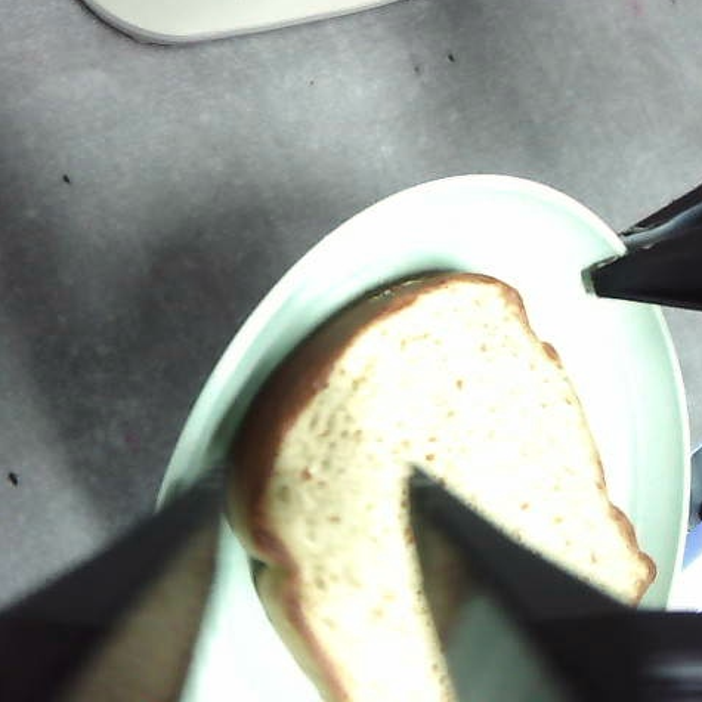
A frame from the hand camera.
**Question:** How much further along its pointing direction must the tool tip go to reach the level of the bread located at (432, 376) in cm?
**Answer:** 1.2 centimetres.

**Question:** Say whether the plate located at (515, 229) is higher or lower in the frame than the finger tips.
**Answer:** Higher.

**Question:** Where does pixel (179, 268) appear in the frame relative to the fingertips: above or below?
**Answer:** Above.

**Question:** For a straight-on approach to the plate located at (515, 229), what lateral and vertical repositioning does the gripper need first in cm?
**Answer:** 4.9 centimetres to the right, then 4.1 centimetres up.

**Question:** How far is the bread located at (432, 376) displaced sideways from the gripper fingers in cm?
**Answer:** 2.4 centimetres to the right.

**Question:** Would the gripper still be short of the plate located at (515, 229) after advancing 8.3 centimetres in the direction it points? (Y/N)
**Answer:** N.

